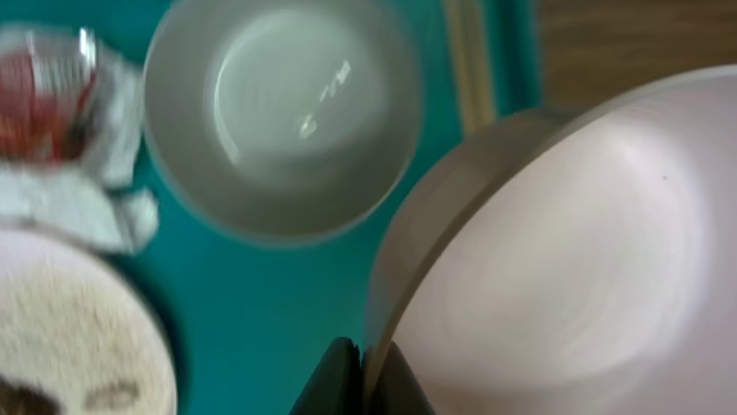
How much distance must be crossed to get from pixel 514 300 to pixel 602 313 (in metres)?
0.025

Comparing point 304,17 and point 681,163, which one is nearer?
point 681,163

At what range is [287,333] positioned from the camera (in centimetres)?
28.9

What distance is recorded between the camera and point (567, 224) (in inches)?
4.79

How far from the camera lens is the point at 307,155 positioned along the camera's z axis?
0.855 feet

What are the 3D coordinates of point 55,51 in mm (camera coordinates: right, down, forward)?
(-155, -78, 239)

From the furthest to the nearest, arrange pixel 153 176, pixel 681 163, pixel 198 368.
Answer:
pixel 198 368
pixel 153 176
pixel 681 163

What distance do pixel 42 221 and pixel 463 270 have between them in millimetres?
235

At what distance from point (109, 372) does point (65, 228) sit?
8.9 cm

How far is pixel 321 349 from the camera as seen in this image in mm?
291

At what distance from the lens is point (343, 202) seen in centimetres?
24.8

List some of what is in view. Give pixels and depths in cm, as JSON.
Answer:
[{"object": "bowl", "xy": [613, 264], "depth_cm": 12.7}]

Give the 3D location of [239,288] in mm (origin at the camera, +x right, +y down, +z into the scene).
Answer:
(-73, 46, 282)

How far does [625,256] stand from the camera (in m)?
0.126

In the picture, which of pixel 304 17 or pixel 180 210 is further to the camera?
pixel 180 210

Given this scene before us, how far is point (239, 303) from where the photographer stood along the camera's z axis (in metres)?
0.285

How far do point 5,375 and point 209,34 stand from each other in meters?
0.230

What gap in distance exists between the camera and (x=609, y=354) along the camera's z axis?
136 millimetres
